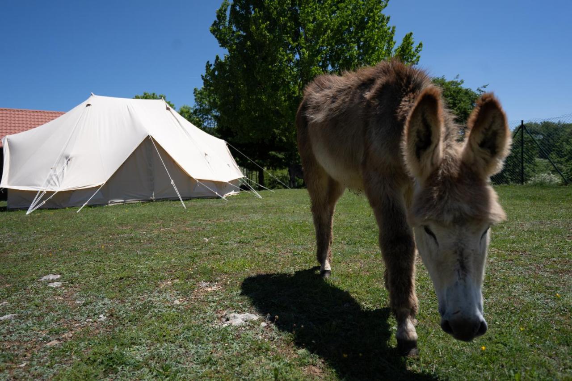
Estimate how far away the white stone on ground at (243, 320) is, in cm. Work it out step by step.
Opposite edges: (225, 319), (258, 319)
Real size ≈ 30.2 cm
Size in the image = 258 − 225 = 33 px
Focal length ≈ 340 px
Distance from the camera = focal length × real size / size in the image = 340 × 30.2 / 33 = 311.2 cm
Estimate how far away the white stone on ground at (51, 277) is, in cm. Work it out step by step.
Opposite edges: (40, 278), (59, 277)
Real size ≈ 24.7 cm
Size in the image = √((59 − 40)² + (278 − 277)²) = 19 px
Distance from the camera = focal length × real size / size in the image = 340 × 24.7 / 19 = 442.0 cm
